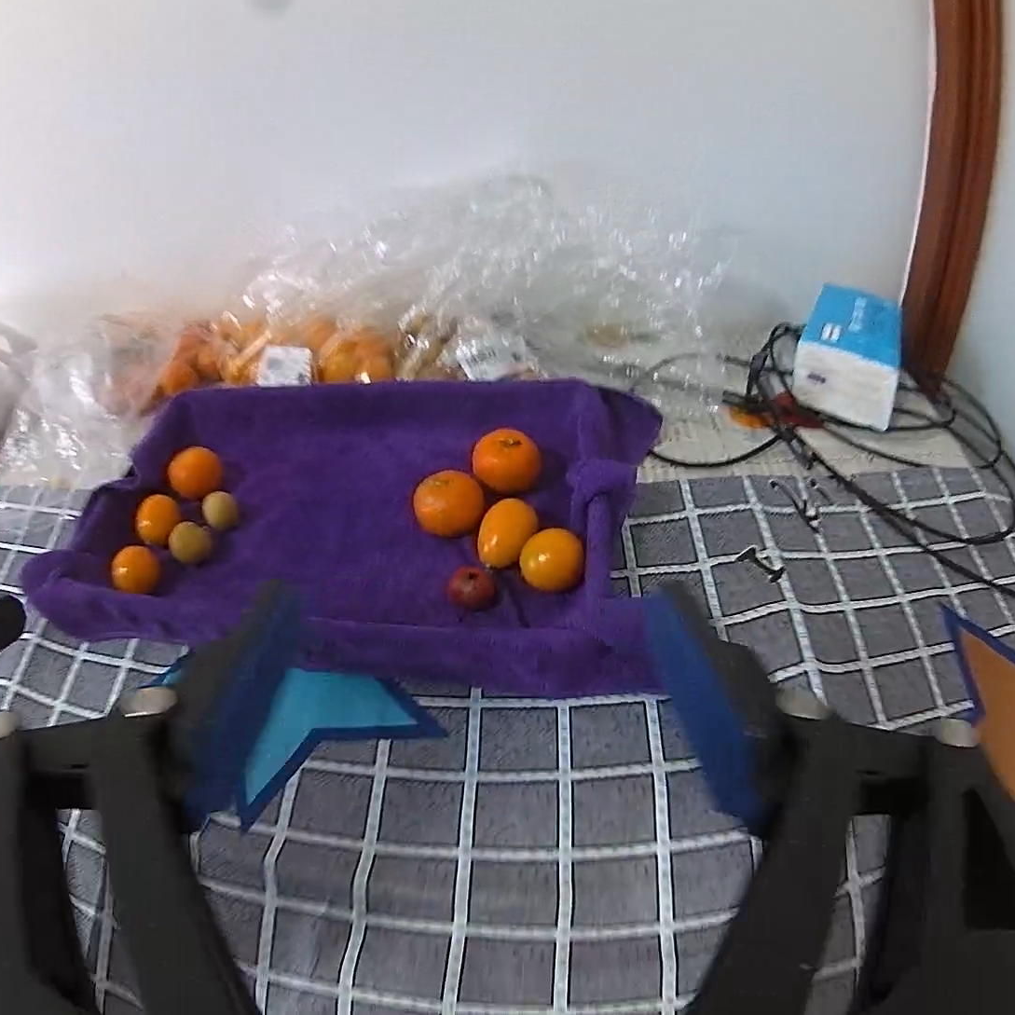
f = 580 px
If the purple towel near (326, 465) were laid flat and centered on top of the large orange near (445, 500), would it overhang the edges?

Yes.

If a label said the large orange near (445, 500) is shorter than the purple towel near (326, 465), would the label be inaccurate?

No.

